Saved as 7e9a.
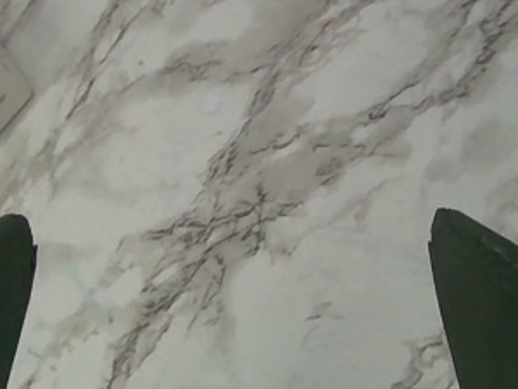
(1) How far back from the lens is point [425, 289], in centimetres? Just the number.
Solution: 31.7
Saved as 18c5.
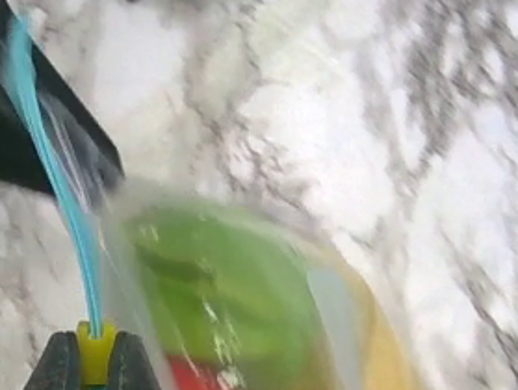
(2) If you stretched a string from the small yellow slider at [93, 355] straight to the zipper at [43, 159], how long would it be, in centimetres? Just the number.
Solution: 5.3
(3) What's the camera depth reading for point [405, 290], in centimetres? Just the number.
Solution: 38.4
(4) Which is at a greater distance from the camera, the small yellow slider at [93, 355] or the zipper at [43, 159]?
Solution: zipper
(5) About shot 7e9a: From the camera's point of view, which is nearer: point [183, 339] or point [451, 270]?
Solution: point [451, 270]
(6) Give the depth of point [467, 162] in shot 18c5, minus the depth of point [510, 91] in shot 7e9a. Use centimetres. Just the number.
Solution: 8.6
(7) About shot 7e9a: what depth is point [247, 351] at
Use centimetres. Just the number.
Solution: 34.8
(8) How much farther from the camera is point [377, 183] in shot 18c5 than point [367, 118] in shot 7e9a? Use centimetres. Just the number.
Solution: 5.3
